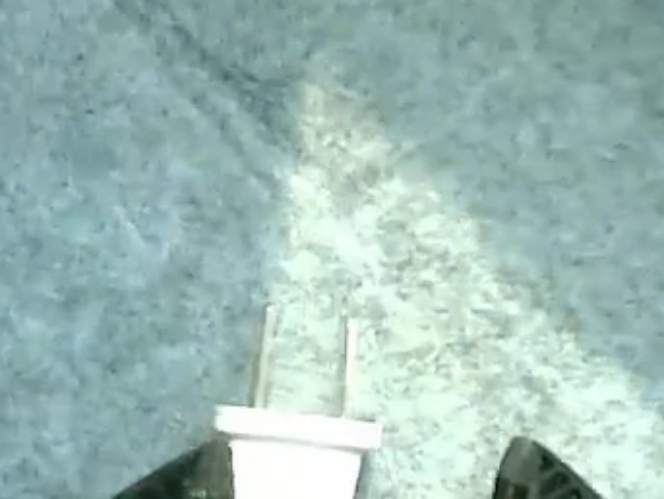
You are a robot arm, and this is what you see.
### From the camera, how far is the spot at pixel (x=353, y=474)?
From where the picture was taken, the spot at pixel (x=353, y=474) is about 13.6 cm away.

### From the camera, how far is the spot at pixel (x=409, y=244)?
From where the picture was taken, the spot at pixel (x=409, y=244) is about 14.9 cm away.

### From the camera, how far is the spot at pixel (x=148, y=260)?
From where the picture was taken, the spot at pixel (x=148, y=260) is about 15.0 cm away.

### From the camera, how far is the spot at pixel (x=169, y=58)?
From where the picture was taken, the spot at pixel (x=169, y=58) is about 15.9 cm away.

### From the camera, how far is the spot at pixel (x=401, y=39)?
From where the picture was taken, the spot at pixel (x=401, y=39) is about 15.8 cm away.

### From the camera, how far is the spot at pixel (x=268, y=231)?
From where the picture was taken, the spot at pixel (x=268, y=231) is about 15.0 cm away.

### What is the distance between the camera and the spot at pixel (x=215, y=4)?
The spot at pixel (x=215, y=4) has a depth from the camera of 16.2 cm.

